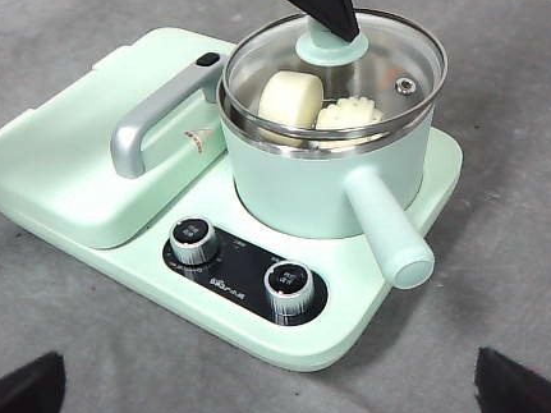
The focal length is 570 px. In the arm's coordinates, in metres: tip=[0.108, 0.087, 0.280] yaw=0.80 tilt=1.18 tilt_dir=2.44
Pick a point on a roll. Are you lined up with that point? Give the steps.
Roll: pixel (288, 96)
Where the gripper would land if lowered straight down: below the image
Error right in the image ≈ -0.005 m
Error up in the image ≈ 0.311 m
Image right, in the arm's axes = (cos(yaw), sin(yaw)) = (cos(0.80), sin(0.80)) = (0.697, 0.717)
Image up, in the arm's axes = (-sin(yaw), cos(yaw)) = (-0.717, 0.697)
Move = error right · image right + error up · image up = -0.005 · (0.697, 0.717) + 0.311 · (-0.717, 0.697) = (-0.226, 0.213) m
Target = tip + move = (0.108, 0.087) + (-0.226, 0.213) = (-0.118, 0.300) m
Distance to move = √((-0.226)² + 0.213²) = 0.311 m
Lined up (within 0.02 m)? 0.311 ≥ 0.02, so no
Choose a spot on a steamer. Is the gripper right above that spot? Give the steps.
Steamer: pixel (298, 188)
Where the gripper would land if lowered straight down: below the image
Error right in the image ≈ -0.002 m
Error up in the image ≈ 0.235 m
Image right, in the arm's axes = (cos(yaw), sin(yaw)) = (cos(0.80), sin(0.80)) = (0.697, 0.717)
Image up, in the arm's axes = (-sin(yaw), cos(yaw)) = (-0.717, 0.697)
Move = error right · image right + error up · image up = -0.002 · (0.697, 0.717) + 0.235 · (-0.717, 0.697) = (-0.170, 0.162) m
Target = tip + move = (0.108, 0.087) + (-0.170, 0.162) = (-0.062, 0.249) m
Distance to move = √((-0.170)² + 0.162²) = 0.235 m
Lined up (within 0.02 m)? 0.235 ≥ 0.02, so no
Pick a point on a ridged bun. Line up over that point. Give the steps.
Ridged bun: pixel (349, 115)
Where the gripper would land if lowered straight down: below the image
Error right in the image ≈ 0.038 m
Error up in the image ≈ 0.295 m
Image right, in the arm's axes = (cos(yaw), sin(yaw)) = (cos(0.80), sin(0.80)) = (0.697, 0.717)
Image up, in the arm's axes = (-sin(yaw), cos(yaw)) = (-0.717, 0.697)
Move = error right · image right + error up · image up = 0.038 · (0.697, 0.717) + 0.295 · (-0.717, 0.697) = (-0.185, 0.233) m
Target = tip + move = (0.108, 0.087) + (-0.185, 0.233) = (-0.077, 0.320) m
Distance to move = √((-0.185)² + 0.233²) = 0.298 m
Lined up already (within 0.02 m)? 0.298 ≥ 0.02, so no
